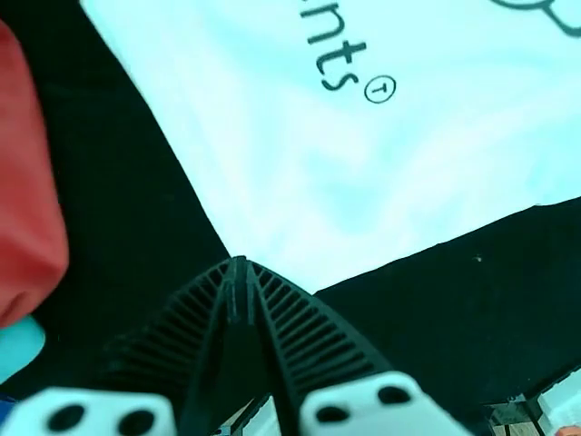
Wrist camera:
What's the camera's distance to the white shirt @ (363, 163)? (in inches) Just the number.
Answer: 8.2
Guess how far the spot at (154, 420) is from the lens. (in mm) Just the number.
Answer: 71
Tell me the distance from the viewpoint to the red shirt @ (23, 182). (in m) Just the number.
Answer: 0.181
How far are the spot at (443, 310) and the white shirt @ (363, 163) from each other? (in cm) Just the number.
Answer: 13.2
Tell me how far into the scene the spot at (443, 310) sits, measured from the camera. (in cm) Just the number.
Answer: 27.7
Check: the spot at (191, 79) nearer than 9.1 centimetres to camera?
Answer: nope
